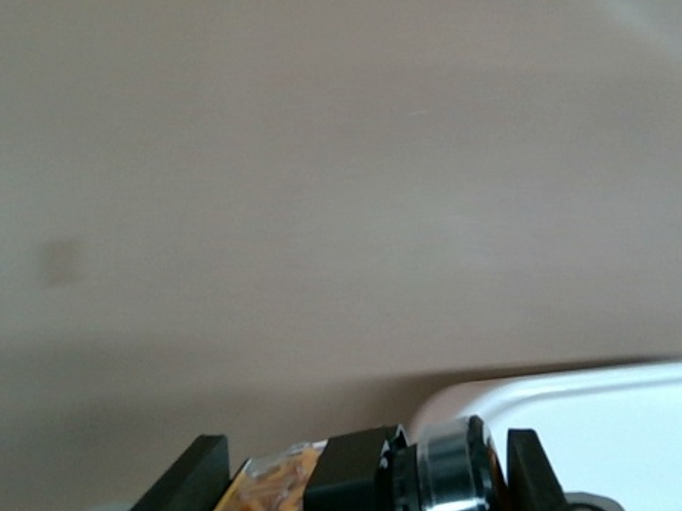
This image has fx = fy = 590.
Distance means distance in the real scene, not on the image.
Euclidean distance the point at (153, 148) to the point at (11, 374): 17 cm.
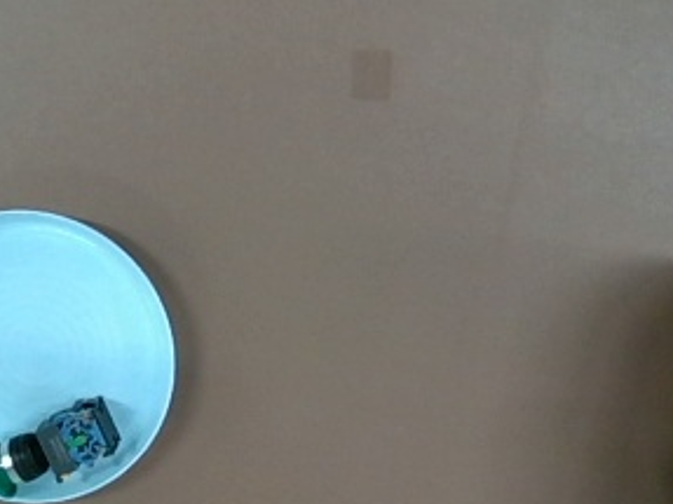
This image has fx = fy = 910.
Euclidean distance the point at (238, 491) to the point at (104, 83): 27 cm.
